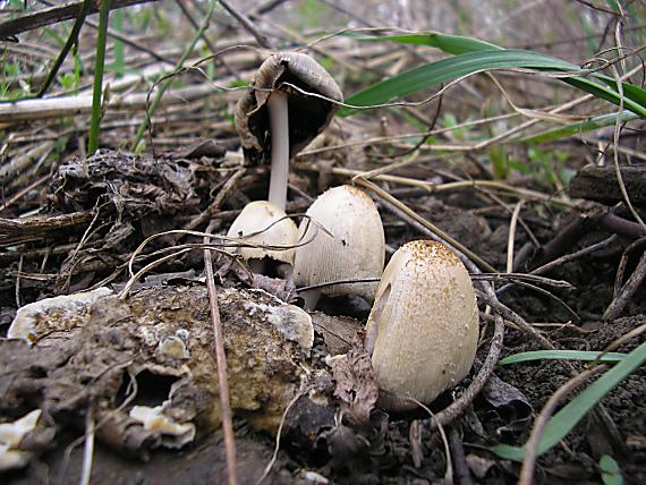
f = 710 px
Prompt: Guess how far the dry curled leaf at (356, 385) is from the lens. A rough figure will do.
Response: 5 in

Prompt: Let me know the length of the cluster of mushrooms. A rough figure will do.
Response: 3 in

